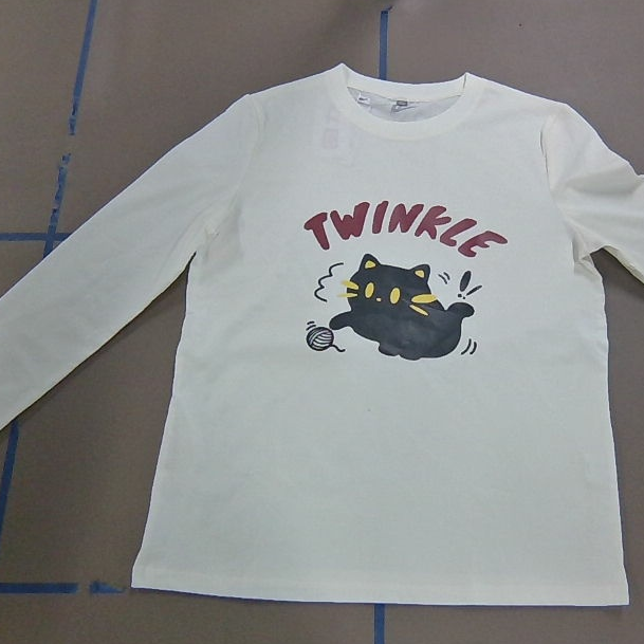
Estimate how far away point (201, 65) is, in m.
0.985
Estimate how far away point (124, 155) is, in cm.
93.6
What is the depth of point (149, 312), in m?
0.860
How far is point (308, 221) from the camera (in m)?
0.903
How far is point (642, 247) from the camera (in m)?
0.896
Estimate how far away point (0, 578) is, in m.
0.758
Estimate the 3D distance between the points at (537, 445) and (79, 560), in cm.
49.6
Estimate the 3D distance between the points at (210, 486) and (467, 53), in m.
0.651
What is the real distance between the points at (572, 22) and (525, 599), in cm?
75.6
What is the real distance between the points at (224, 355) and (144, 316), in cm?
11.0
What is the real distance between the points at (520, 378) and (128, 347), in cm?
45.0
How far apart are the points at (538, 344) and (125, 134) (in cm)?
58.2
